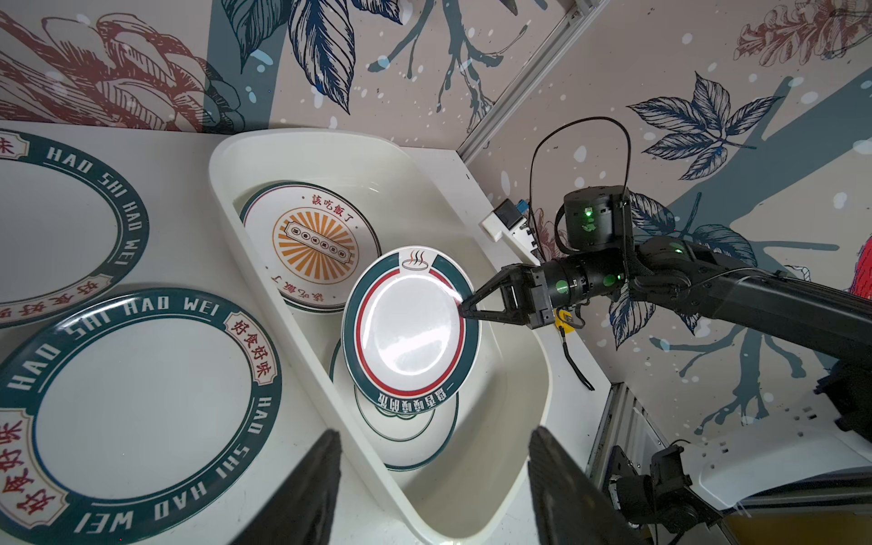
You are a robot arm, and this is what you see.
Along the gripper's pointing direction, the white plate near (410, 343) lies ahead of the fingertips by 8.8in.
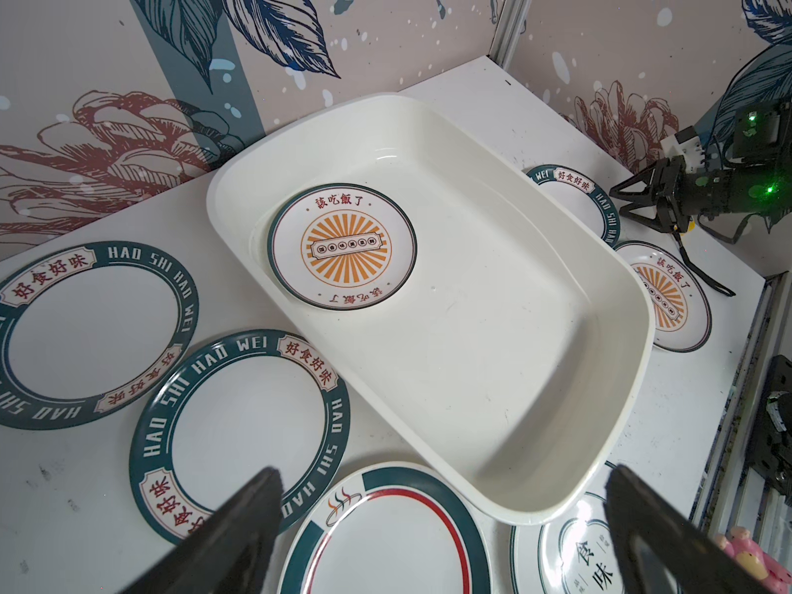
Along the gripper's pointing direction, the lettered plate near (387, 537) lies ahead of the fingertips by 4.5in.
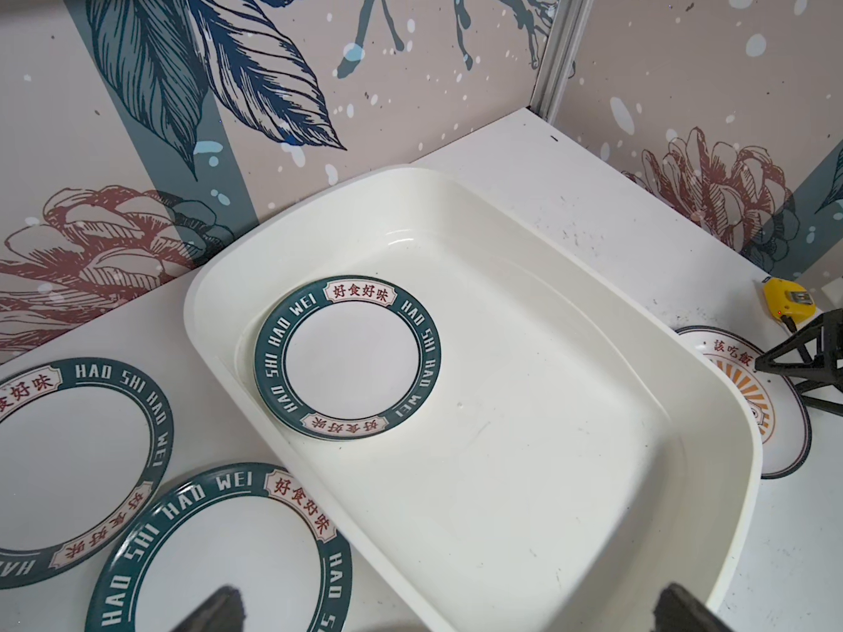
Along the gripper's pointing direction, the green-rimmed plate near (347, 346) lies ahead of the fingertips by 13.1in.
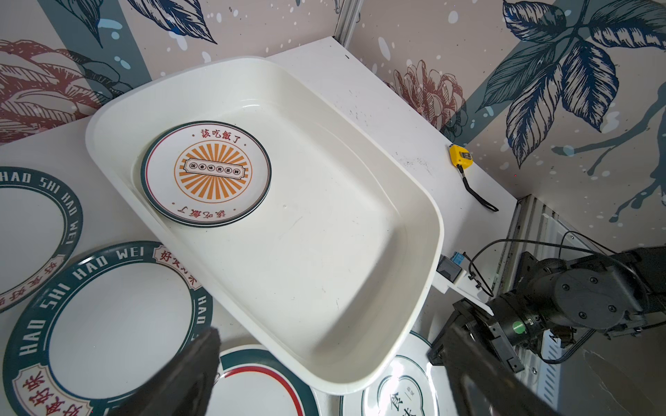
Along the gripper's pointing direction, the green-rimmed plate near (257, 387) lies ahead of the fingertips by 3.7in.
